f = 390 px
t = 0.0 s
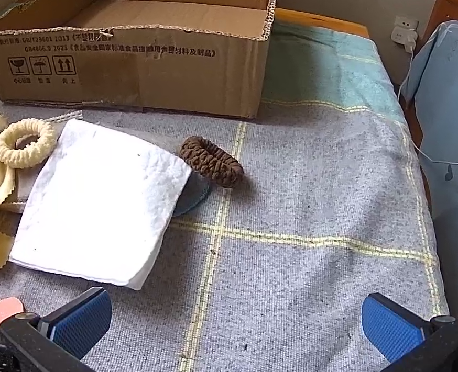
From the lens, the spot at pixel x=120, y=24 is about 420 mm away.
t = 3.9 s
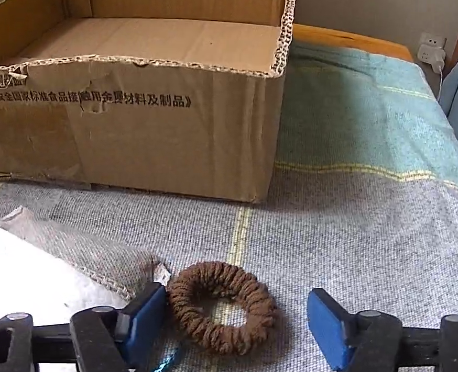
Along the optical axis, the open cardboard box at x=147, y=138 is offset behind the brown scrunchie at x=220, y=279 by 27 mm.
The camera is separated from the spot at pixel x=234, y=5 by 356 mm.
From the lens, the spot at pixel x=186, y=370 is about 142 mm away.
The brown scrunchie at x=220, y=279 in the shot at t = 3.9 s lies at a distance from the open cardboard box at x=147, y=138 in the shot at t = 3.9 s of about 74 mm.
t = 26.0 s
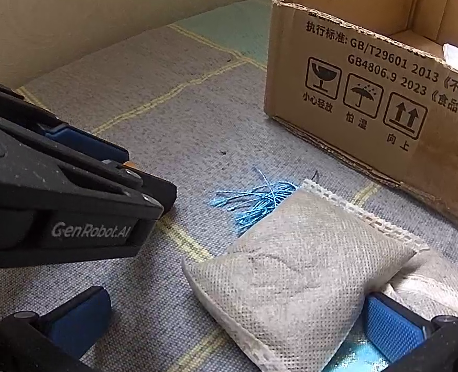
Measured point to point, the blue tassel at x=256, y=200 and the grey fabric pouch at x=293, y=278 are 62 mm apart.
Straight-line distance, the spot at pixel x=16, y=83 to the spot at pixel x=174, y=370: 277 mm.
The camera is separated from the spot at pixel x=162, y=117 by 245 mm.
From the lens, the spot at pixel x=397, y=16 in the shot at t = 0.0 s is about 1173 mm away.
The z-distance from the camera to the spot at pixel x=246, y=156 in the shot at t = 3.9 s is 177 mm.
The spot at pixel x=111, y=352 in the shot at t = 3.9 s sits 74 mm from the camera.
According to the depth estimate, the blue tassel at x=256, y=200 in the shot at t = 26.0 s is 194 mm from the camera.
